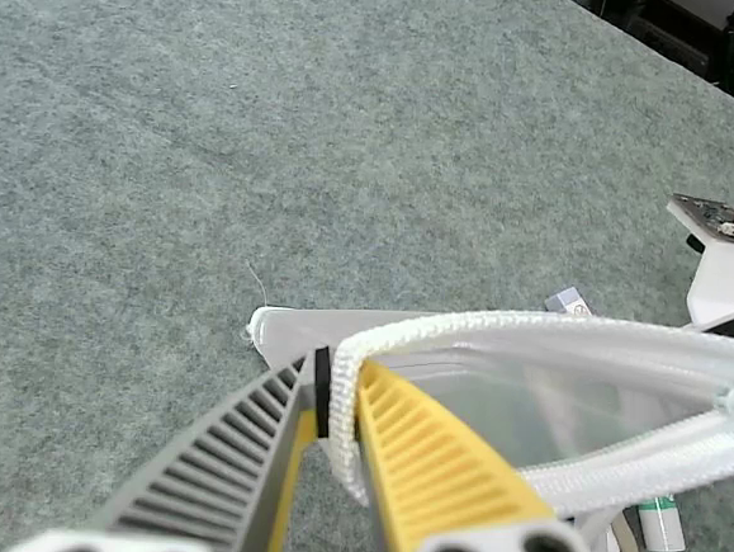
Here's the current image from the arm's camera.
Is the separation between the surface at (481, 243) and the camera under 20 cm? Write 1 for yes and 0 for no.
0
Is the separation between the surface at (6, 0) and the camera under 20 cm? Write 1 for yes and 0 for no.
0
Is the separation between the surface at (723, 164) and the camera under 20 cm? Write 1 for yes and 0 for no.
0
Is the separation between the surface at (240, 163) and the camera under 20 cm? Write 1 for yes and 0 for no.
0
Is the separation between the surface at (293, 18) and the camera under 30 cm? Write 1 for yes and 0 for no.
0
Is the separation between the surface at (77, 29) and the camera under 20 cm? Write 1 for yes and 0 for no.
0
